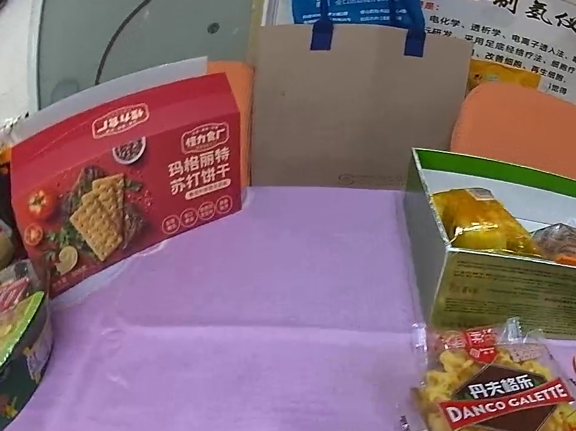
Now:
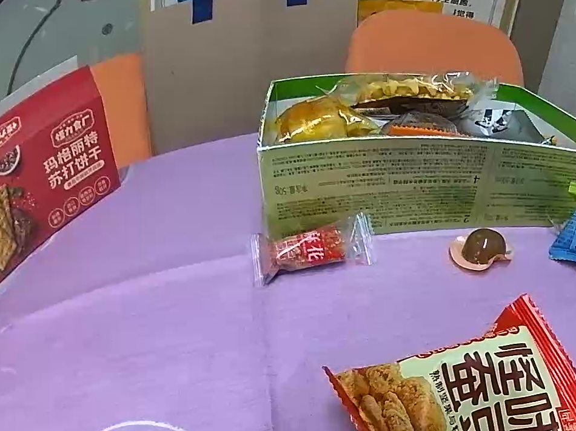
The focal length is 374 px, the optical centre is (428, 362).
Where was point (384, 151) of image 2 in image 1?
[546, 274]
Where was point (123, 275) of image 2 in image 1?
[268, 318]
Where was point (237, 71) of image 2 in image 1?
[346, 110]
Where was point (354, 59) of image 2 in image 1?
[464, 127]
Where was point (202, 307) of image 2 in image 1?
[368, 379]
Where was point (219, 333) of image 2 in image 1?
[390, 409]
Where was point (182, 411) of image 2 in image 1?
out of view
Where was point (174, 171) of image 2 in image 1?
[304, 212]
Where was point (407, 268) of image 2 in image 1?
hidden
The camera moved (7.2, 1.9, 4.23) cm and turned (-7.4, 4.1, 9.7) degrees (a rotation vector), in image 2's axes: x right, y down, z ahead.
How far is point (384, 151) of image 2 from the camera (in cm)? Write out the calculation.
Match in image 1: (546, 274)
Lens distortion: too large to triangulate
Estimated depth ≈ 18.1 cm
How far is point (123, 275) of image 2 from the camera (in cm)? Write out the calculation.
Match in image 1: (268, 318)
Lens distortion: too large to triangulate
Estimated depth ≈ 18.3 cm
